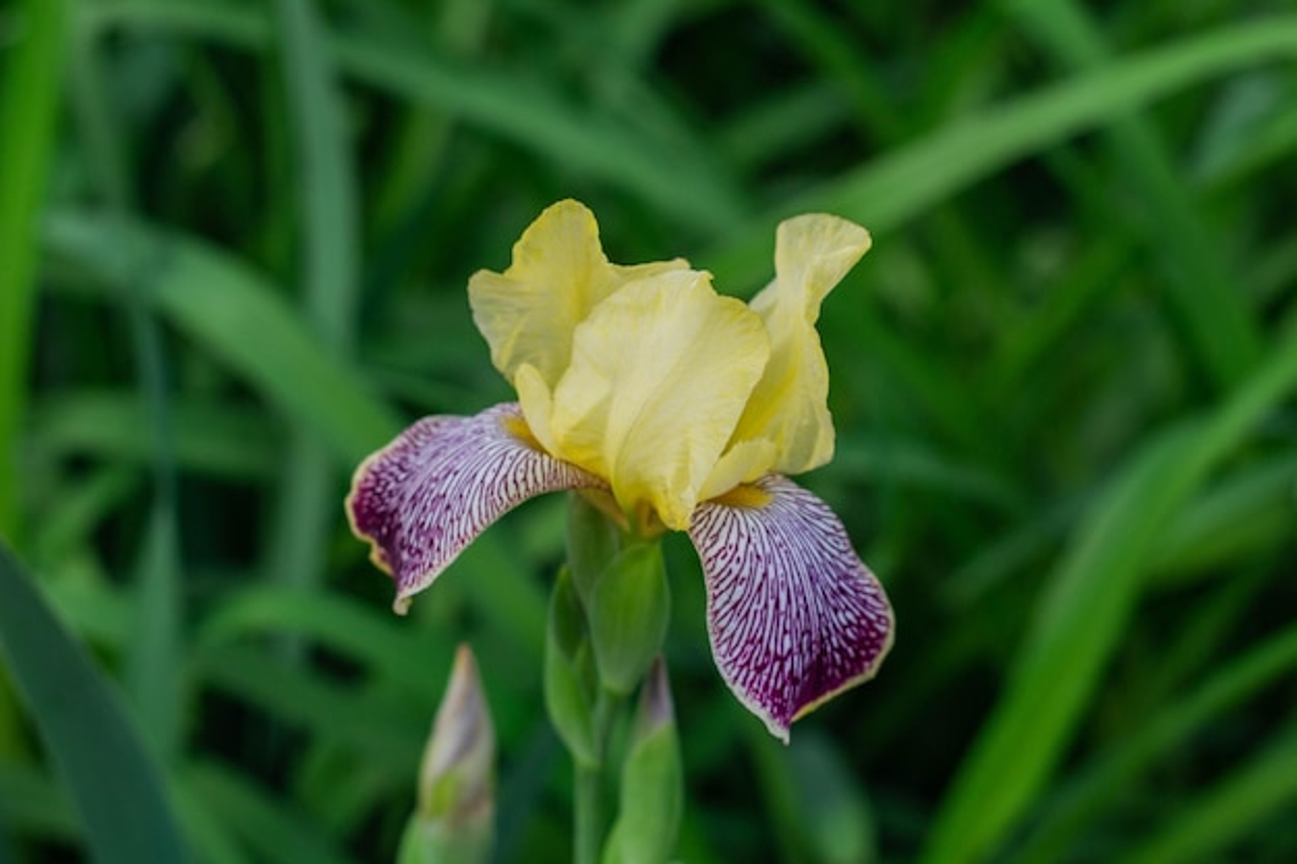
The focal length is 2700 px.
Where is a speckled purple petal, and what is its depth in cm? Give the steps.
Pixel: (788, 601)
Edge pixels: (755, 483), (819, 703)
Size in pixels = sqrt((819 - 755)^2 + (703 - 483)^2) = 229 px
True size ≈ 4.0 cm
Distance = focal length * true size / size in pixels = 2700 * 4.0 / 229 = 47.2 cm
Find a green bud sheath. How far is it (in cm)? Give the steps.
Pixel: (570, 672)
Edge pixels: (560, 570), (579, 763)
Size in pixels = sqrt((579 - 560)^2 + (763 - 570)^2) = 194 px
True size ≈ 3.7 cm
Distance = focal length * true size / size in pixels = 2700 * 3.7 / 194 = 51.5 cm
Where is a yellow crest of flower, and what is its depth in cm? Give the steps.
Pixel: (664, 359)
Edge pixels: (481, 330), (825, 384)
Size in pixels = sqrt((825 - 481)^2 + (384 - 330)^2) = 348 px
True size ≈ 6.3 cm
Distance = focal length * true size / size in pixels = 2700 * 6.3 / 348 = 48.9 cm
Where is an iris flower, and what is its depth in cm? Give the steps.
Pixel: (657, 446)
Edge pixels: (475, 318), (889, 608)
Size in pixels = sqrt((889 - 475)^2 + (608 - 318)^2) = 505 px
True size ≈ 9.1 cm
Distance = focal length * true size / size in pixels = 2700 * 9.1 / 505 = 48.7 cm
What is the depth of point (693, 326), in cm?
48.0
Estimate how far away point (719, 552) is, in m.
0.468
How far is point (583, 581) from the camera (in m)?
0.504
